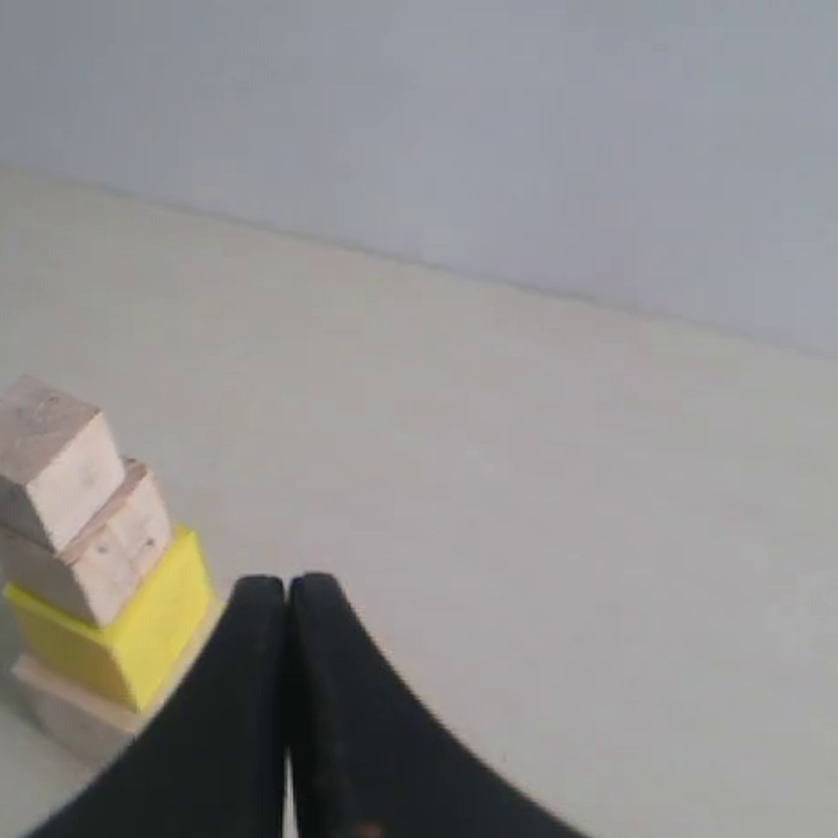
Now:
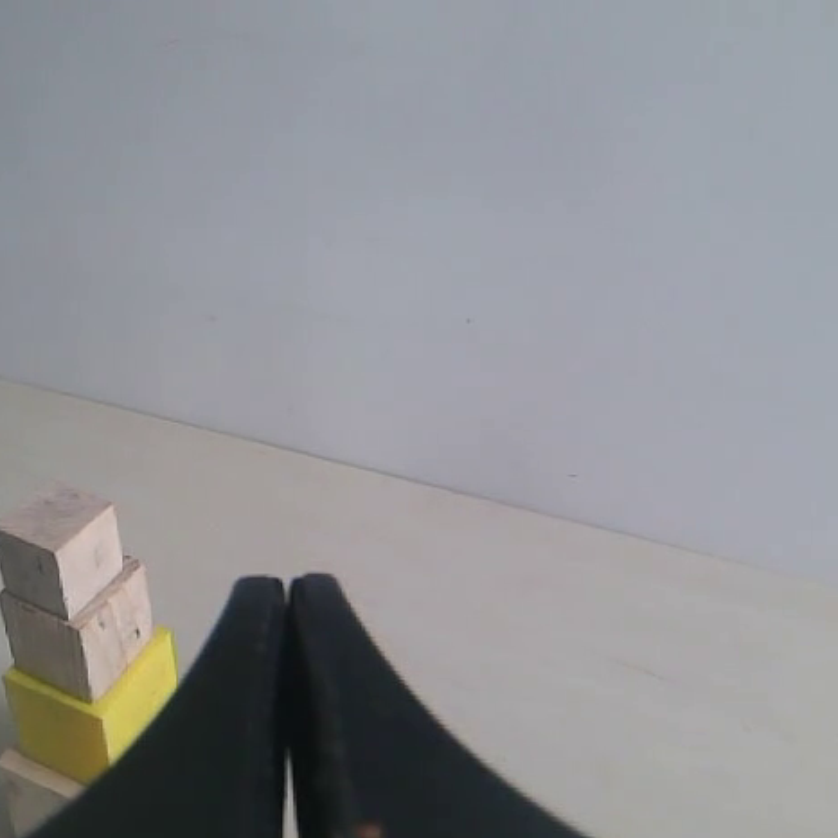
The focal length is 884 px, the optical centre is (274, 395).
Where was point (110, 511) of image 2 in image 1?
[99, 419]
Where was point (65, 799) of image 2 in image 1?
[87, 709]
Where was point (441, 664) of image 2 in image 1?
[514, 524]
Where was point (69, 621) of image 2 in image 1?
[57, 554]
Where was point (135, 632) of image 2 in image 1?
[148, 543]
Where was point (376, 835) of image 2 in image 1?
on the gripper
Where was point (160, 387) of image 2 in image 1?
[193, 188]
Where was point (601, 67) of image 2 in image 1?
out of view
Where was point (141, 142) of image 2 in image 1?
out of view
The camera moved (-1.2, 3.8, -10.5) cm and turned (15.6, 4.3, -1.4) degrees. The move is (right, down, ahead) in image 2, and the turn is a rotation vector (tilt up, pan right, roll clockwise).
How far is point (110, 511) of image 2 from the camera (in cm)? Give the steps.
In image 1: (99, 419)
Lens distortion: small
With the camera's turn undone = (99, 419) rotated by (-15.6, -4.3, 1.4) degrees = (15, 665)
Parallax in y = 665 − 511 = 154 px
Pixels from centre = 665 − 395 = 270 px
Depth = (focal length × move down − pixels from centre × move ahead) / parallax = (884 × 3.8 − 270 × (-10.5)) / 154 = (3359.2 − (-2835)) / 154 = 6194.2 / 154 = 40.2 cm
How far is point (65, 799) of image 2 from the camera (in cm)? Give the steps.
In image 1: (87, 709)
Lens distortion: small
With the camera's turn undone = (87, 709) rotated by (-15.6, -4.3, 1.4) degrees = (-31, 1022)
Parallax in y = 1022 − 799 = 223 px
Pixels from centre = 1022 − 395 = 627 px
Depth = (focal length × move down − pixels from centre × move ahead) / parallax = (884 × 3.8 − 627 × (-10.5)) / 223 = (3359.2 − (-6583.5)) / 223 = 9942.7 / 223 = 44.6 cm
